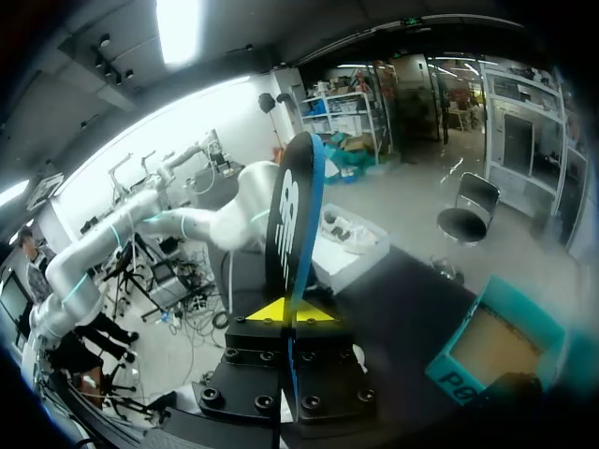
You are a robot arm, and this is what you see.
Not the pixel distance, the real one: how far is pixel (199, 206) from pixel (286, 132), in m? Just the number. 3.78
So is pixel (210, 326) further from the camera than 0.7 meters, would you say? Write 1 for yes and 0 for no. 1
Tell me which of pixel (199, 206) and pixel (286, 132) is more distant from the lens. pixel (286, 132)
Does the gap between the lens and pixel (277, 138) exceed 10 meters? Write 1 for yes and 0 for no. 0
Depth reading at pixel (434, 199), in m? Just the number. 2.09
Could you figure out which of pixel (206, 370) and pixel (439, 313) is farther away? pixel (206, 370)
